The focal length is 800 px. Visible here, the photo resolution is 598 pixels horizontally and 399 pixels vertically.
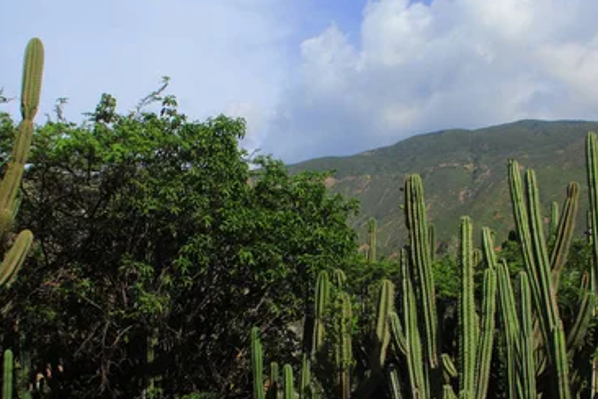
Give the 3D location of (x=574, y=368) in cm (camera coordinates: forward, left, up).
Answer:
(892, -309, -190)

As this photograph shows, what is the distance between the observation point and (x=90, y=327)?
37.5 feet

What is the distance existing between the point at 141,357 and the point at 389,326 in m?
3.83

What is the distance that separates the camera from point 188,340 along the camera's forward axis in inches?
458

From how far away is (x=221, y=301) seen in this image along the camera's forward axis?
11.6 m

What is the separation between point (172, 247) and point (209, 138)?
1583 millimetres

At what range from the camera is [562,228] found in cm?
944

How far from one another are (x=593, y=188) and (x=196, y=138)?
508 cm

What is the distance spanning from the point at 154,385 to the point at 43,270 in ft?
7.35

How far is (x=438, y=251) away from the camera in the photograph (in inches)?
676

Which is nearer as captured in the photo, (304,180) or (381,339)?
(381,339)

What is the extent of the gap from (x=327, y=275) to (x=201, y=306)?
208 cm

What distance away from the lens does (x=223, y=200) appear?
10498 mm

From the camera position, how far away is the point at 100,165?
1074 cm

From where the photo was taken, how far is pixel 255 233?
10.6 metres

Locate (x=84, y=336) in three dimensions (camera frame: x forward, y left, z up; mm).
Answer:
(11473, 3127, -1985)

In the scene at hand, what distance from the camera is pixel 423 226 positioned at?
29.6 ft

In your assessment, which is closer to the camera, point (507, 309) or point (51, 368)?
point (507, 309)

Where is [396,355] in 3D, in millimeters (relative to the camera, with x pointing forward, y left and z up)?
(9740, -1194, -1918)

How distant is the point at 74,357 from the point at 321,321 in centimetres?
371
